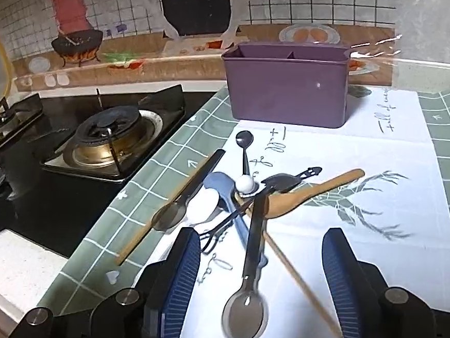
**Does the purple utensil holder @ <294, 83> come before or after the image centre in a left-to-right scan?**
after

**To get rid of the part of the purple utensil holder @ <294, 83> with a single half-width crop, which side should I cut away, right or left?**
right

